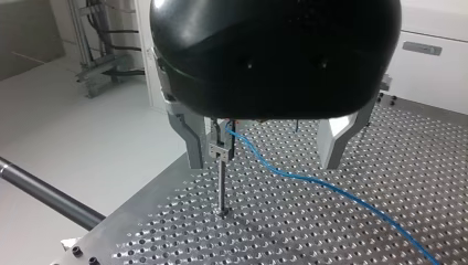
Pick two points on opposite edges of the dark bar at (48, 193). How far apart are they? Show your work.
Physical span ≈ 2.9 cm
Opposite edges: (44, 202), (53, 186)
Span in pixels = √((53 - 44)² + (202 - 186)²) = 18 px
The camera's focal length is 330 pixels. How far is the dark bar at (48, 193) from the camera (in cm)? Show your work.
Depth = focal length · physical span / span in pixels = 330 · 2.9 / 18 = 53.2 cm
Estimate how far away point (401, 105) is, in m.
0.77
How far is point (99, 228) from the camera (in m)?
0.46
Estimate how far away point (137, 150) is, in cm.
172.5
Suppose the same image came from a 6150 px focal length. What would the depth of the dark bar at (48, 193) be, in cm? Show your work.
Depth = focal length · physical span / span in pixels = 6150 · 2.9 / 18 = 990.8 cm
